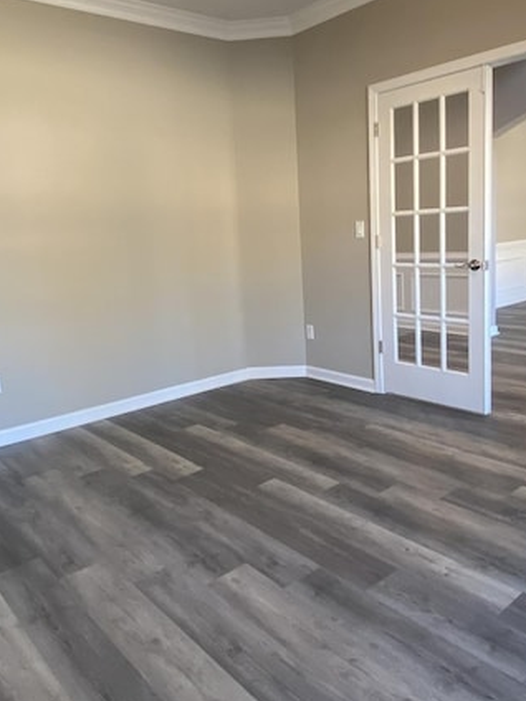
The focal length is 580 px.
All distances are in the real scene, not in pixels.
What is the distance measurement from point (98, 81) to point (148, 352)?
188 cm

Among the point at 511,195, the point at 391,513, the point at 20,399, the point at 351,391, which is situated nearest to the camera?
the point at 391,513

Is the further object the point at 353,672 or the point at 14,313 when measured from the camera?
the point at 14,313

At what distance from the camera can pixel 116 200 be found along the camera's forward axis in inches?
153

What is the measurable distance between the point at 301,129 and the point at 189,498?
2984mm

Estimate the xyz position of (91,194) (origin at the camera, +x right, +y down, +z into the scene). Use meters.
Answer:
(-1.14, -1.05, 3.78)

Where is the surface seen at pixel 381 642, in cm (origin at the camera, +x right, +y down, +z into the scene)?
(36, 89, 184)

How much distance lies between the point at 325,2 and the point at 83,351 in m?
2.95

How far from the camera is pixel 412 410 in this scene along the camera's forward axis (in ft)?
12.8

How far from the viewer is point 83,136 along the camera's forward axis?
3.69 metres

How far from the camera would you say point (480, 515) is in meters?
2.54

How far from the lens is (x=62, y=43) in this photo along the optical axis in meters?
3.54

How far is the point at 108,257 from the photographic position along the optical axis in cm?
392

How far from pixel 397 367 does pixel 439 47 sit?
83.0 inches

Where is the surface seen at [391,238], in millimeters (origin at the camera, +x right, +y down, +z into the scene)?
(894, -794, 3995)

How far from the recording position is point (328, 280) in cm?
448

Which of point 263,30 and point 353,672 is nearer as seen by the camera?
point 353,672

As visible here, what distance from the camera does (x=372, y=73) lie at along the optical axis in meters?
3.83

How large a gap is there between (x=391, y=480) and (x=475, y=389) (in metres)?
1.15

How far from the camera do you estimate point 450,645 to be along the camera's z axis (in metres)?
1.81

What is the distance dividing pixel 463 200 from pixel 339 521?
2.45 m

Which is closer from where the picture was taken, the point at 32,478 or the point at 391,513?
the point at 391,513

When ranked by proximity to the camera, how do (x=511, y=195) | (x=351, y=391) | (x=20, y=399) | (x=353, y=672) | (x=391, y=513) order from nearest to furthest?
(x=353, y=672) → (x=391, y=513) → (x=20, y=399) → (x=351, y=391) → (x=511, y=195)
